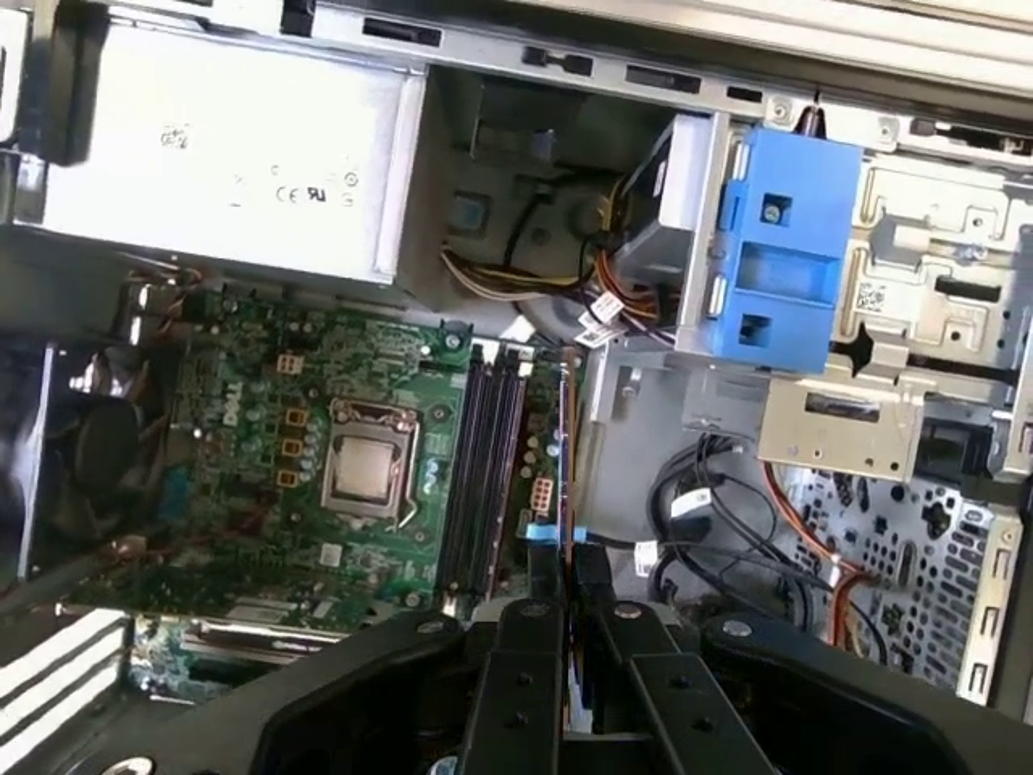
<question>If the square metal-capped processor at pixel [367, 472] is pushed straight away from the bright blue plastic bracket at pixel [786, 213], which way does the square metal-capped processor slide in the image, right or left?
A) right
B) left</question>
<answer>B</answer>
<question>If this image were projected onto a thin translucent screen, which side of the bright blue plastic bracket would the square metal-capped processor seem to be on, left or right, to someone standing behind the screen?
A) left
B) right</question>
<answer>B</answer>
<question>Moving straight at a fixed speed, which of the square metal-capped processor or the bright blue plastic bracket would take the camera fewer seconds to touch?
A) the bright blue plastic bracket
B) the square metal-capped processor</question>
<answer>A</answer>
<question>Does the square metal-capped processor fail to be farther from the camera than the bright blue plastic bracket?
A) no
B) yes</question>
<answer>A</answer>
